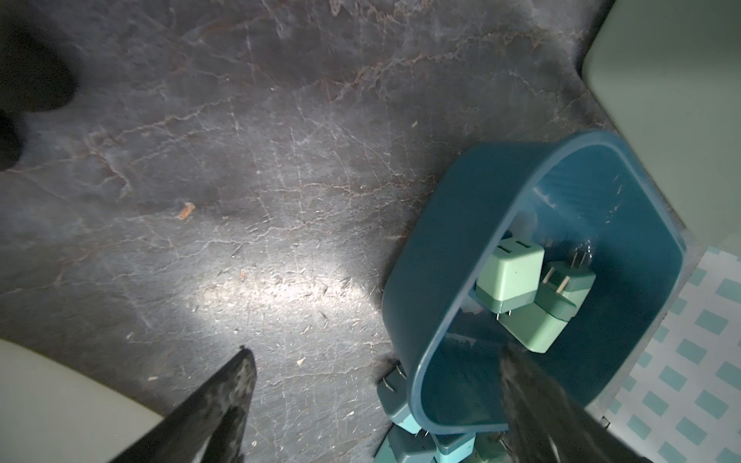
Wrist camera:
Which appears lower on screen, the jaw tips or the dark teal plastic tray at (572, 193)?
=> The jaw tips.
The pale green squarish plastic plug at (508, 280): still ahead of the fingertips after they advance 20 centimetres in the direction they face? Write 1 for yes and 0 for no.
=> 0
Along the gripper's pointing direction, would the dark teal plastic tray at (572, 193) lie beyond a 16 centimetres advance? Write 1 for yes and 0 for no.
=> 0
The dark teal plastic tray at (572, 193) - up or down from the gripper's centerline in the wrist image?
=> Up.
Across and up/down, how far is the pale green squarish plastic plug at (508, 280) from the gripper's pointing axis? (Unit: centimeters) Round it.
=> 9 centimetres to the right, 3 centimetres down.
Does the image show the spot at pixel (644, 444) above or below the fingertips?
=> Below.
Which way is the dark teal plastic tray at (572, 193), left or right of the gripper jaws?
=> Right.
